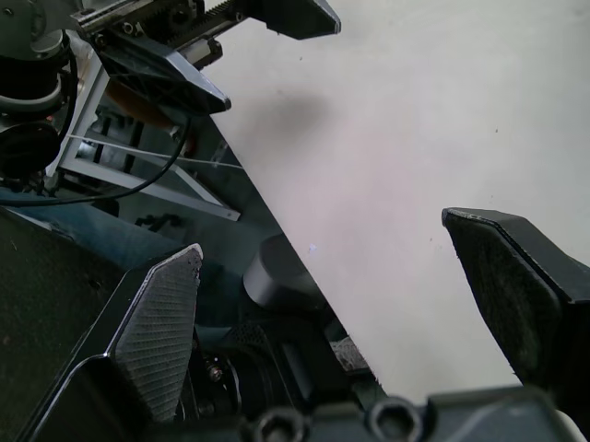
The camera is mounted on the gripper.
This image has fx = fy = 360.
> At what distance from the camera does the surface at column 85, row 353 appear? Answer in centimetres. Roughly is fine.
6 centimetres
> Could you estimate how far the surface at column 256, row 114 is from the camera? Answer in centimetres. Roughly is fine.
29 centimetres
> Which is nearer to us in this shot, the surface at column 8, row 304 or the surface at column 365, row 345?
the surface at column 365, row 345
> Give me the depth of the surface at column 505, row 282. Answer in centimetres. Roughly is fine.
7 centimetres
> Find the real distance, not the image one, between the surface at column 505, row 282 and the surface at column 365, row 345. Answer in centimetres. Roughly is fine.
11 centimetres
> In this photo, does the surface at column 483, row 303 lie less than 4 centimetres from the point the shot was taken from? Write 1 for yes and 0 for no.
0
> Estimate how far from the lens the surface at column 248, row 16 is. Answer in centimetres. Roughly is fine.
23 centimetres
